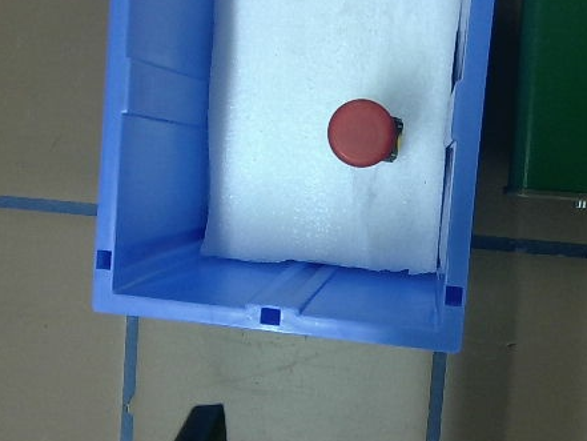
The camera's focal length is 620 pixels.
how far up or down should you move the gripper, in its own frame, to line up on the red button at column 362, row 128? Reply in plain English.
For the arm to point straight at the red button at column 362, row 128, its up/down shift in the gripper's own frame is 7.4 centimetres up.
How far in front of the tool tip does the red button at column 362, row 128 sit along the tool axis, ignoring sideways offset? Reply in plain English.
Along the tool axis, the red button at column 362, row 128 sits beyond the tool tip by 19.3 centimetres.
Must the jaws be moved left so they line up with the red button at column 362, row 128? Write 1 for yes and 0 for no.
1
